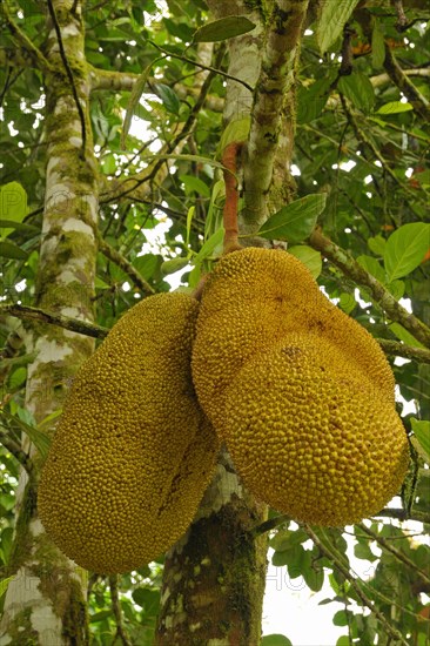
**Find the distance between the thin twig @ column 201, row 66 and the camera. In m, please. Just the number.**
1.6

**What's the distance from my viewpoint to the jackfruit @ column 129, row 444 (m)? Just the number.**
1.5

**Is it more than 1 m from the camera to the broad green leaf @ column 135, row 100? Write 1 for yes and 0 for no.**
1

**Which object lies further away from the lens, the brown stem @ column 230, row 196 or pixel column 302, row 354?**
brown stem @ column 230, row 196

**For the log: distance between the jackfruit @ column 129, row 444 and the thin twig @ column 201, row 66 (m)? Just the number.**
0.5

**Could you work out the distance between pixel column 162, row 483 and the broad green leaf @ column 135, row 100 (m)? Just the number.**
0.5

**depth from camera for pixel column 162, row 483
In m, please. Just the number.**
1.5

